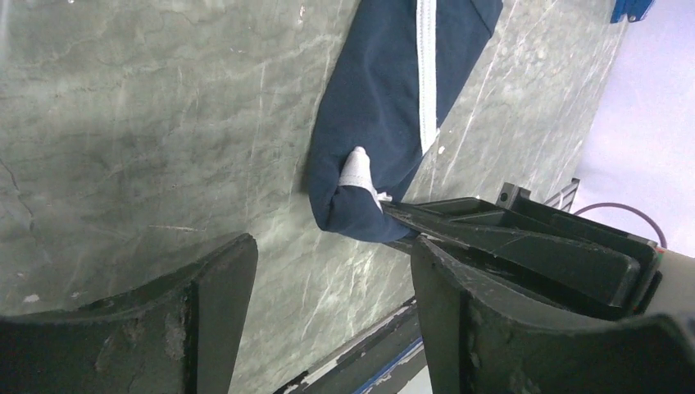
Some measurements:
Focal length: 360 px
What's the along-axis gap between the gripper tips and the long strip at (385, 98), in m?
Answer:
roughly 0.069 metres
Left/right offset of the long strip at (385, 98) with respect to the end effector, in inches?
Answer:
right: 1.0 inches
